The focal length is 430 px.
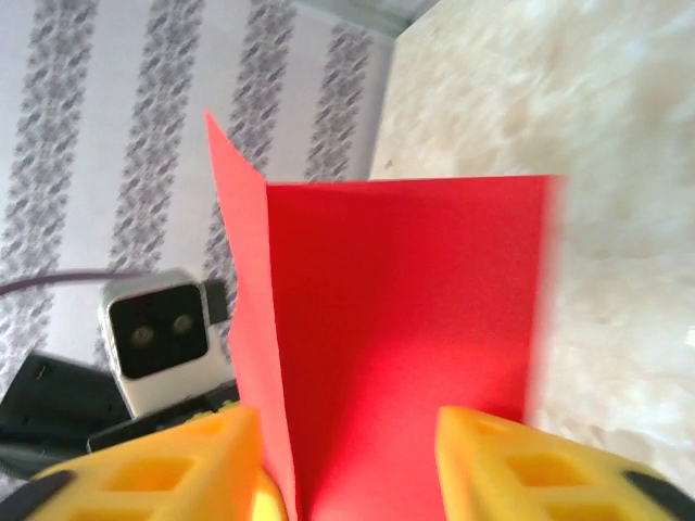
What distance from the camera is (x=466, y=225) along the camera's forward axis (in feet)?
0.28

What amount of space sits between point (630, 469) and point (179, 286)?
0.555 ft

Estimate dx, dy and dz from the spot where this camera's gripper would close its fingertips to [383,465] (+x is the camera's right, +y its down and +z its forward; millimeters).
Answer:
(8, 11, 5)

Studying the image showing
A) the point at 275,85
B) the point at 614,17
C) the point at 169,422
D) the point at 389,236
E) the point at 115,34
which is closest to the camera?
the point at 389,236

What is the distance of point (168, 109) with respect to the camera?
583 mm

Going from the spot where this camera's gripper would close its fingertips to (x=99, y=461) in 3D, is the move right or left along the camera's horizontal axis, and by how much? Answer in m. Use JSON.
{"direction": "left", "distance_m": 0.040}

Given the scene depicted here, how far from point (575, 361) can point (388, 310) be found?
0.24 meters

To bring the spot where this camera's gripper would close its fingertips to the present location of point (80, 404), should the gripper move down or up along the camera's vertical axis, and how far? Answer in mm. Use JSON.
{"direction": "down", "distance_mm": 40}

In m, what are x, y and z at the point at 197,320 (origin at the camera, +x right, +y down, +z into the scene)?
(-0.069, 0.025, 0.194)

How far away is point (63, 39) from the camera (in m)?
0.53

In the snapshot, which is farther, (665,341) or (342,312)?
(665,341)

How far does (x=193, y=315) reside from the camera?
19.3 centimetres

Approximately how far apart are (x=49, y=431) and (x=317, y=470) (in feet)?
0.62

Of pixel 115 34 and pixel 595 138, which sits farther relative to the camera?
pixel 115 34

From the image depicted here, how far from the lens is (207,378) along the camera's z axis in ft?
0.67

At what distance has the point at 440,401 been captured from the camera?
93 mm

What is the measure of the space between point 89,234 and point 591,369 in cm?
60.1

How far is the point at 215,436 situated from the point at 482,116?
0.42 metres

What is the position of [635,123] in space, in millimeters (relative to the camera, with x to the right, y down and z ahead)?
(182, -90, 268)

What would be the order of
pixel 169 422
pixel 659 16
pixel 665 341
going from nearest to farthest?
1. pixel 169 422
2. pixel 665 341
3. pixel 659 16

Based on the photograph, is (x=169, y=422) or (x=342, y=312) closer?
(x=342, y=312)

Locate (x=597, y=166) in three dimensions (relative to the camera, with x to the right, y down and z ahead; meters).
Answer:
(0.170, -0.067, 0.289)

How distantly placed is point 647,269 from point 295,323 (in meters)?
0.24

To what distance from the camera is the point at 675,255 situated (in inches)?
9.16

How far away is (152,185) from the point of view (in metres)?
0.59

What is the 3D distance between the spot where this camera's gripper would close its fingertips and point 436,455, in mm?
20

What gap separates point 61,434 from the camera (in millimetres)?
220
